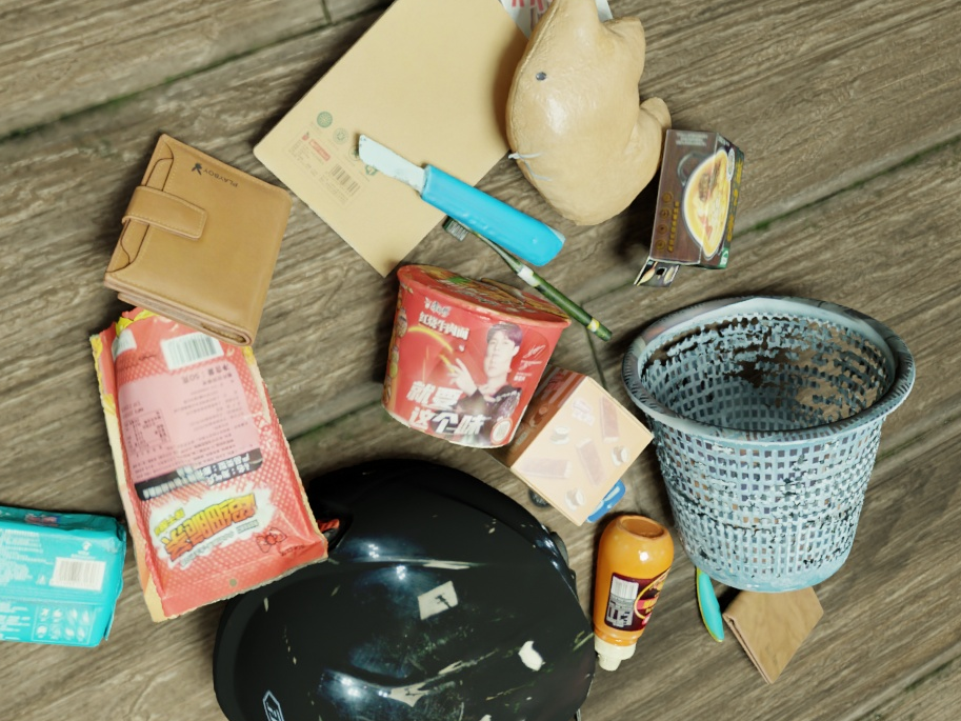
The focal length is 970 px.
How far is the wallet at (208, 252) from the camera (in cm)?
67.1
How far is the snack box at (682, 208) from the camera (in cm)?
80.0
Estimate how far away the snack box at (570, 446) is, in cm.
78.5
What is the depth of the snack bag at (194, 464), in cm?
66.9
